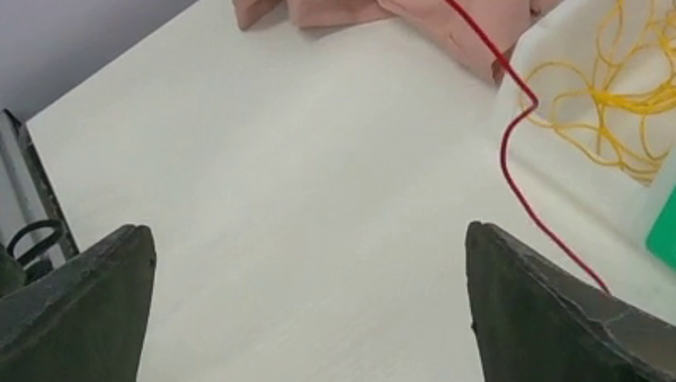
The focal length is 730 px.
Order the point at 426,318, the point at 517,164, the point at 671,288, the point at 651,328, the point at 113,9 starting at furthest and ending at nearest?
the point at 113,9, the point at 517,164, the point at 426,318, the point at 671,288, the point at 651,328

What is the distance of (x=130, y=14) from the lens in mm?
710

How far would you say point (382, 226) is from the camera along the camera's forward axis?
19.01 inches

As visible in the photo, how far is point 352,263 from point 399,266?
3.2 centimetres

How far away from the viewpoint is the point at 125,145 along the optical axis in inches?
23.98

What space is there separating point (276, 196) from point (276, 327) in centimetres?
10.2

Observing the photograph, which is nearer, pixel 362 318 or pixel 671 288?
pixel 671 288

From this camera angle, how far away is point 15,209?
0.608 m

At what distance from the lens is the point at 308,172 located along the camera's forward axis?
20.80 inches

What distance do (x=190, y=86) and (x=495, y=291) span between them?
53.2 cm

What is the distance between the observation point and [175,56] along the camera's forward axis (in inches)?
25.68

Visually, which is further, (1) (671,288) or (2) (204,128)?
(2) (204,128)

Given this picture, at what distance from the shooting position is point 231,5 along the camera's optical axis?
66.7 centimetres

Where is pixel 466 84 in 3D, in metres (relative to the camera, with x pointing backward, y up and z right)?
(-0.526, 0.077, 0.092)

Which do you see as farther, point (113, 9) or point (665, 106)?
point (113, 9)

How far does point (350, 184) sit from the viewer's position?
0.511 metres

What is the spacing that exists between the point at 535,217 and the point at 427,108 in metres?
0.120

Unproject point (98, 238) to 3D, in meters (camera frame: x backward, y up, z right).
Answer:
(-0.560, -0.036, -0.187)

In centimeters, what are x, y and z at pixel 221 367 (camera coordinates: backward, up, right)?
(-46.4, -11.1, -7.5)

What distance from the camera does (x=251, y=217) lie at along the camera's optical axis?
1.716ft

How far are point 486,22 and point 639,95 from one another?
0.110 m

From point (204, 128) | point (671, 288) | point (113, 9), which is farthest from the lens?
point (113, 9)

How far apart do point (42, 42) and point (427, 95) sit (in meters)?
0.386
